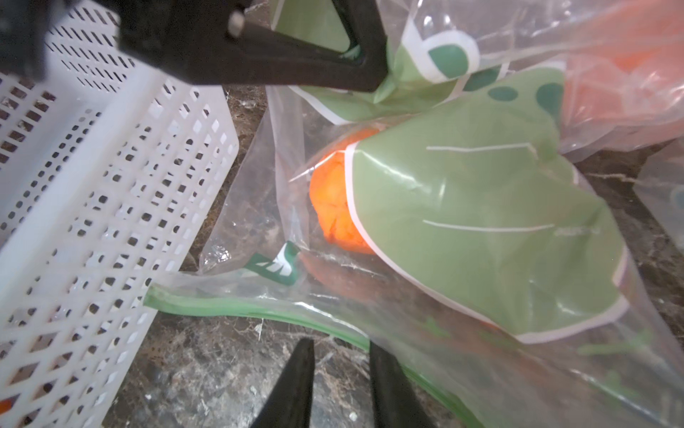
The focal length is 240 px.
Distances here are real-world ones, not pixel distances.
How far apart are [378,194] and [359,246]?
0.092ft

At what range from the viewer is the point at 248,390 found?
145 mm

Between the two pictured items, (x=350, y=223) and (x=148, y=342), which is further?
(x=148, y=342)

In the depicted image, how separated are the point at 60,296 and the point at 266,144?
0.470ft

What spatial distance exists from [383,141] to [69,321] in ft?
0.553

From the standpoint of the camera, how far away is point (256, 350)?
5.99 inches

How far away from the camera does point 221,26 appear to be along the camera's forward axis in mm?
61

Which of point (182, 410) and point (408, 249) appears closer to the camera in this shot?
point (408, 249)

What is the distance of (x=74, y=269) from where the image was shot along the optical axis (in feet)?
0.358

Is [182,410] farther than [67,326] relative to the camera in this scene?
Yes

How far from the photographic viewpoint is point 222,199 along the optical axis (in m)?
0.189

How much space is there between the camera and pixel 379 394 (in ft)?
0.228

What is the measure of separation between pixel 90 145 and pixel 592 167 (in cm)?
27.4

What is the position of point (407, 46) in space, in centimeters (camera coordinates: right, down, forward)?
(2.3, -5.3, 8.1)

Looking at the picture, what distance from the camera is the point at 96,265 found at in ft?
0.388

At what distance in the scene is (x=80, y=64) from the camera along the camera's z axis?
209 mm

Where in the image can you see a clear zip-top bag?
(481, 222)

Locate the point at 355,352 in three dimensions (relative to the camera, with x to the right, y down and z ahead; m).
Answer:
(0.008, 0.078, 0.144)
